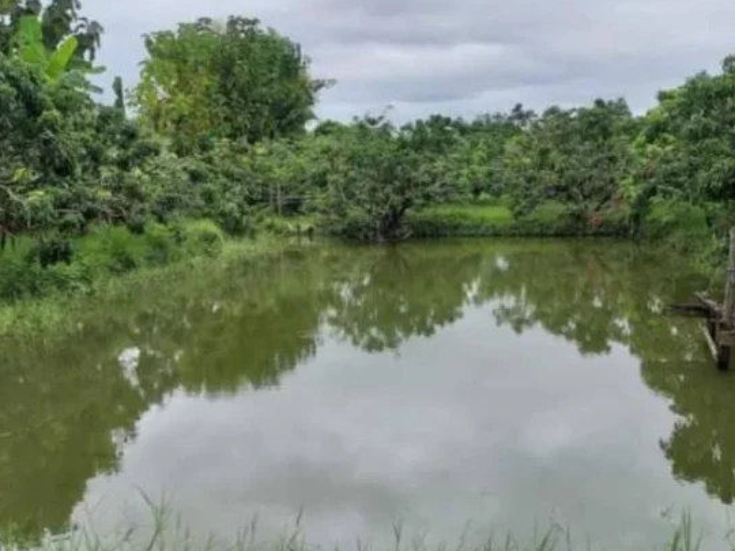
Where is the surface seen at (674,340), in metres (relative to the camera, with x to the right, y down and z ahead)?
(3.80, 0.81, 10.10)

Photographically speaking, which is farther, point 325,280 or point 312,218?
point 312,218

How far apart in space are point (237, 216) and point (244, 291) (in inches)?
294

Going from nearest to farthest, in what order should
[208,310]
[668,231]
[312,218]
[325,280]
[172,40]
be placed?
1. [208,310]
2. [325,280]
3. [668,231]
4. [312,218]
5. [172,40]

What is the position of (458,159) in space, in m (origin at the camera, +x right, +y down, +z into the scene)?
(2.89, -3.67, 26.51)

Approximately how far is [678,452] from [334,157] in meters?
20.2

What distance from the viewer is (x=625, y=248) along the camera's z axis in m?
20.9

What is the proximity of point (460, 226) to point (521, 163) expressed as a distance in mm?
2640

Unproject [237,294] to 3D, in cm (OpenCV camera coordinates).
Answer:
(-228, 34, 1469)

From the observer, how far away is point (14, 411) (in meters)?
7.31

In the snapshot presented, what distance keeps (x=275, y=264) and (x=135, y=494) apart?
13.8 metres

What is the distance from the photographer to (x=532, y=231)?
81.2ft

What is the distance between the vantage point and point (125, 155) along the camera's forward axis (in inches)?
628

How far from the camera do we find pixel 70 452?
20.9 feet

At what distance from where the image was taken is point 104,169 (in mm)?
14110

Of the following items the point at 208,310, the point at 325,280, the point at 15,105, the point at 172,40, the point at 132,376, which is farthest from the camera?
the point at 172,40

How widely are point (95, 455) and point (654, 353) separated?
20.7ft

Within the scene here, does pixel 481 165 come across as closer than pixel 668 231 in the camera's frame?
No

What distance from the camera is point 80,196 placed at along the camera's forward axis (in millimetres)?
12327

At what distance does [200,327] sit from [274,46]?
974 inches

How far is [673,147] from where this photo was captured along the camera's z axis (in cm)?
1619

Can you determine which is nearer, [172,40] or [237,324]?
[237,324]

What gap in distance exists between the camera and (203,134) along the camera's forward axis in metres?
28.2
